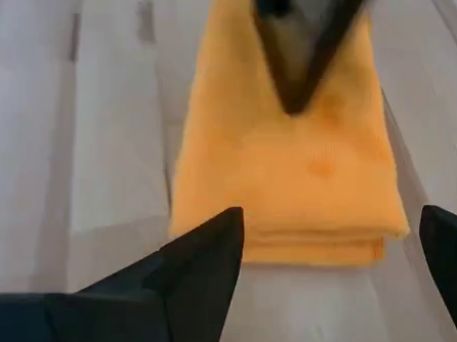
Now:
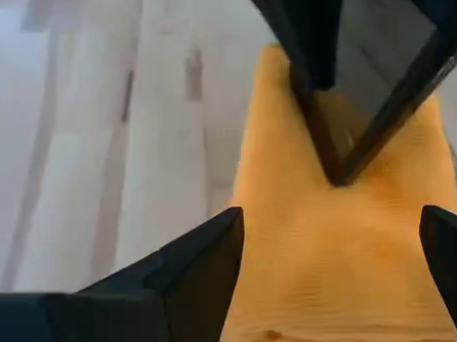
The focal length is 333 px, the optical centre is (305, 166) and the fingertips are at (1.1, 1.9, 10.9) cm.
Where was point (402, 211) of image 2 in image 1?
[344, 140]
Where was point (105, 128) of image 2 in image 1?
[52, 64]
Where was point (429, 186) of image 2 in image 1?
[364, 119]
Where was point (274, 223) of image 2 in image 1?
[228, 149]
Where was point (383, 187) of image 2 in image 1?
[328, 120]
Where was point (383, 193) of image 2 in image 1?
[328, 125]
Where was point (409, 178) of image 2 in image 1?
[347, 113]
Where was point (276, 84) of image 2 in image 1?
[226, 32]
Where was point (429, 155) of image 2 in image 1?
[364, 94]
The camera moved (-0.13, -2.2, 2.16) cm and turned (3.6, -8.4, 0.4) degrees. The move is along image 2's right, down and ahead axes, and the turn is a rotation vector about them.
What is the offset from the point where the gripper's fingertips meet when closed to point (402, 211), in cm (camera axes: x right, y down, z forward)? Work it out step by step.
Same point in image 1: (344, 140)
Lens distortion: small
With the camera's turn undone = (344, 140) rotated by (-3.6, 8.4, -0.4) degrees = (394, 160)
Parallax in y = 160 − 211 = -51 px
Pixels from centre = 160 − 166 = -6 px
Depth = (focal length × move down − pixels from centre × move ahead) ÷ parallax = (333 × (-2.2) − (-6) × 2.16) ÷ (-51) = (-732.6 − (-12.96)) ÷ (-51) = -719.64 ÷ (-51) = 14.1 cm
Right of the camera = (x − centre x) × depth ÷ focal length = (402 − 305) × 14.1 ÷ 333 = 4.1 cm
Down from the camera = (y − centre y) × depth ÷ focal length = (211 − 166) × 14.1 ÷ 333 = 1.9 cm
From the fingertips = (right, down, depth) − fingertips = (4.1, 1.9, 14.1) − (1.1, 1.9, 10.9) = (3.0, 0.0, 3.2) cm
If I closed now, would that point be between the fingertips? no
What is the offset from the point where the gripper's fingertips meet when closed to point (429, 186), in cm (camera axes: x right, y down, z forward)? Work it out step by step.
Same point in image 1: (364, 119)
Lens distortion: small
With the camera's turn undone = (364, 119) rotated by (-3.6, 8.4, -0.4) degrees = (415, 138)
Parallax in y = 138 − 186 = -48 px
Pixels from centre = 138 − 166 = -28 px
Depth = (focal length × move down − pixels from centre × move ahead) ÷ parallax = (333 × (-2.2) − (-28) × 2.16) ÷ (-48) = (-732.6 − (-60.48)) ÷ (-48) = -672.12 ÷ (-48) = 14.0 cm
Right of the camera = (x − centre x) × depth ÷ focal length = (429 − 305) × 14.0 ÷ 333 = 5.2 cm
Down from the camera = (y − centre y) × depth ÷ focal length = (186 − 166) × 14.0 ÷ 333 = 0.8 cm
From the fingertips = (right, down, depth) − fingertips = (5.2, 0.8, 14.0) − (1.1, 1.9, 10.9) = (4.1, -1.1, 3.1) cm
If I closed now, would that point be between the fingertips? no
